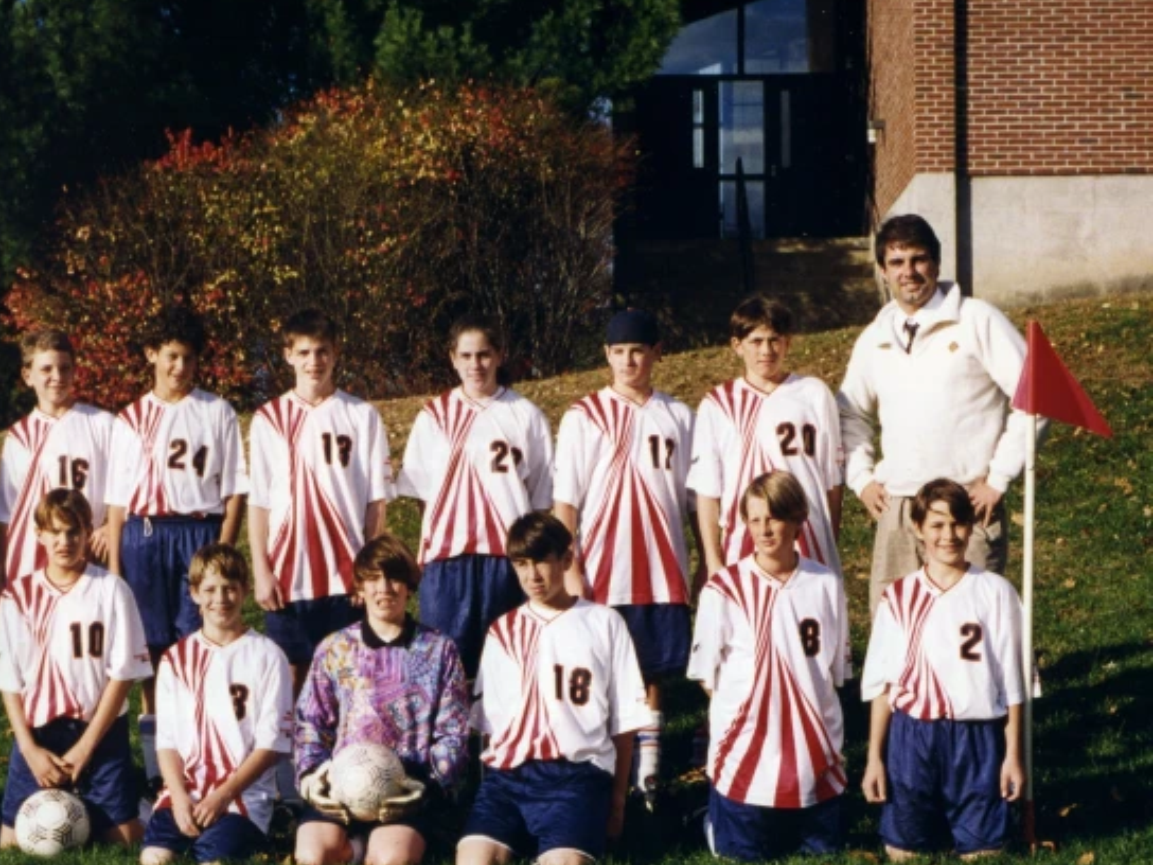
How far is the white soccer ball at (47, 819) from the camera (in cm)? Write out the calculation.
Edges: (14, 824), (90, 824)
Actual size ≈ 30.2 cm
Size in the image = 90 - 14 = 76 px
Focal length ≈ 1900 px
Depth = focal length × actual size / size in the image = 1900 × 30.2 / 76 = 755.0 cm
